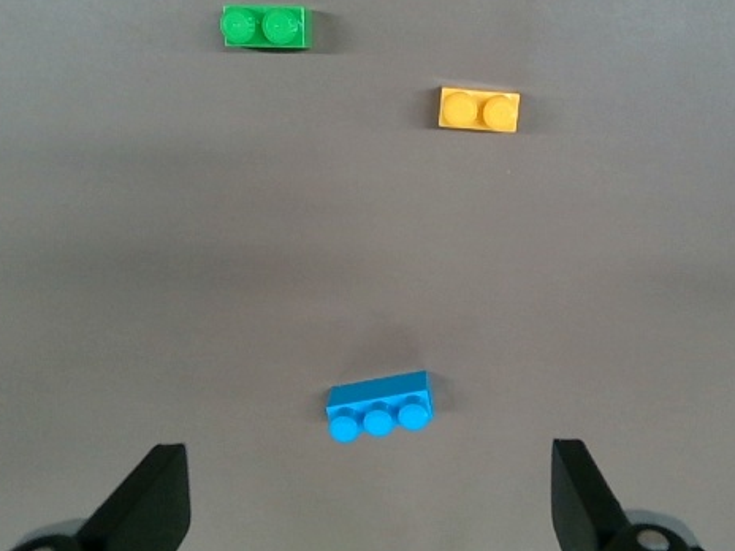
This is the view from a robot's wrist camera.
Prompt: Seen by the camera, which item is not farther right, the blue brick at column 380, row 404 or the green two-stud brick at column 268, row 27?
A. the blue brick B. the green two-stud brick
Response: B.

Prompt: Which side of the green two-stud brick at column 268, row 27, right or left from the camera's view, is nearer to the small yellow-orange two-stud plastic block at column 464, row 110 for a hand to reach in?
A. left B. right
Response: B.

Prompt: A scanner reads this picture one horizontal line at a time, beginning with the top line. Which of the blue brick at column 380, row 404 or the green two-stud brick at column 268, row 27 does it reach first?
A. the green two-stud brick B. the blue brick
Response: A.

